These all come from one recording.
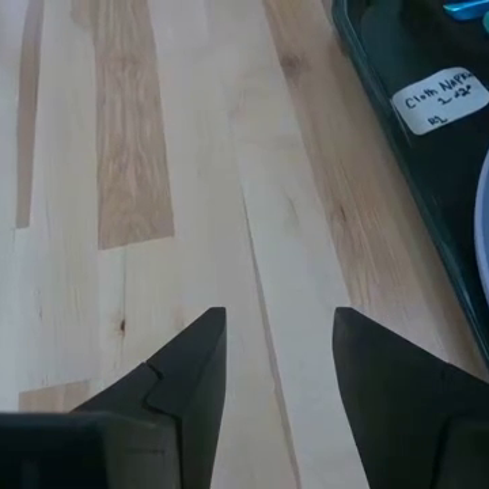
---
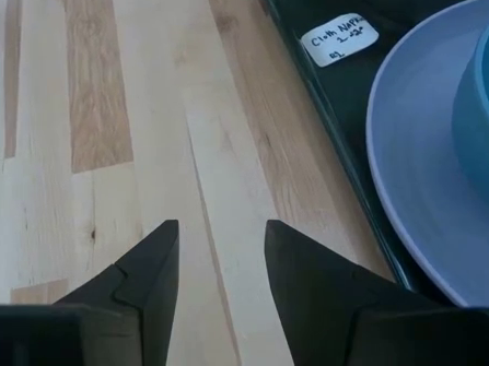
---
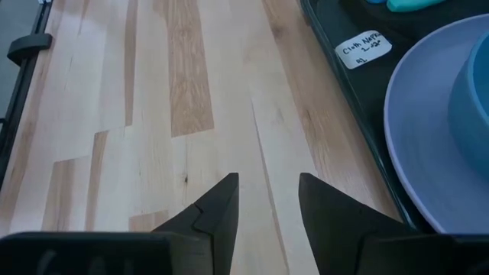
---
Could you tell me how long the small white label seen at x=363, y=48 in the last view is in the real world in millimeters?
54
